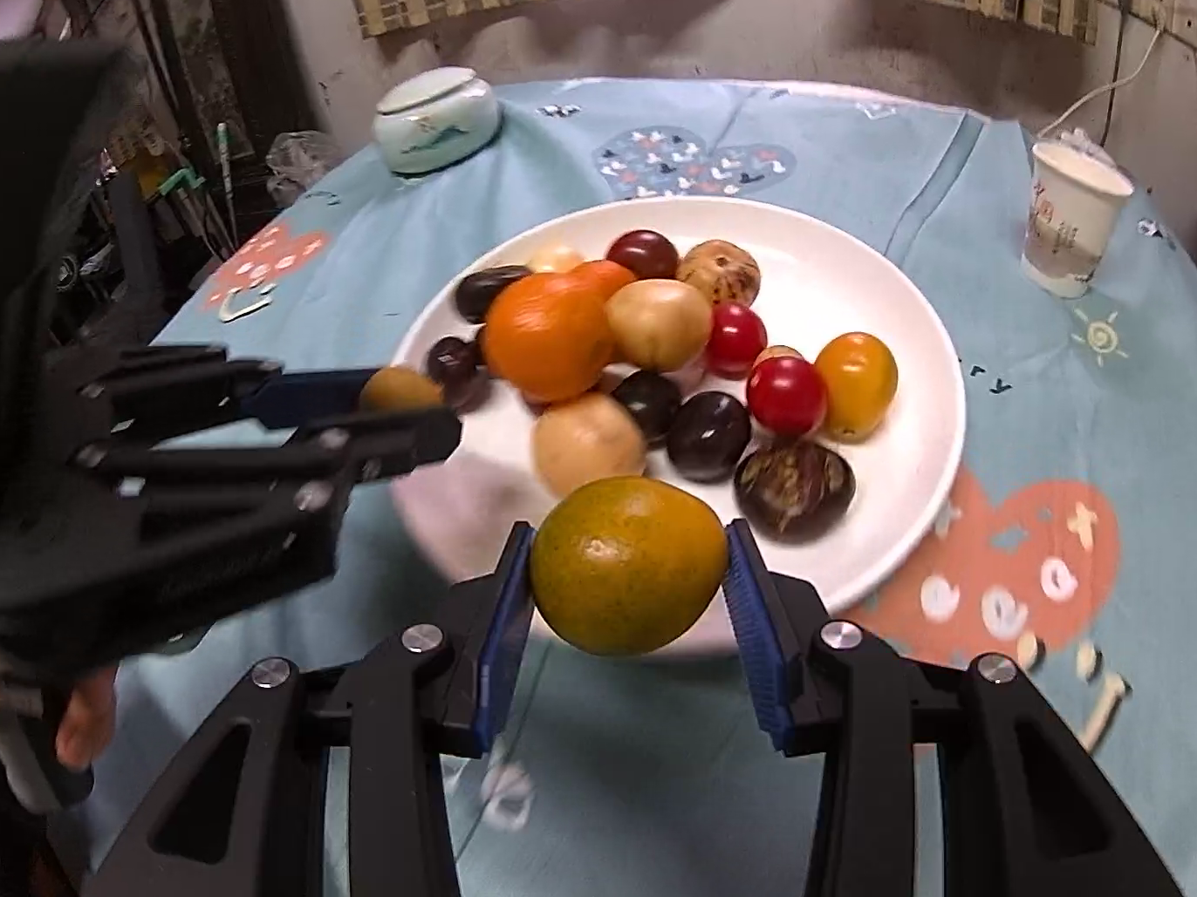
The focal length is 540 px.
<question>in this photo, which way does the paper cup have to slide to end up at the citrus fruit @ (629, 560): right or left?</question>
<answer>left</answer>
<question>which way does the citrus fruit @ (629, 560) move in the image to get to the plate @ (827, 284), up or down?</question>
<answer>up</answer>
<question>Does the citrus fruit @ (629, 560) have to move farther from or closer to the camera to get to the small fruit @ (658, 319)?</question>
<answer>farther</answer>
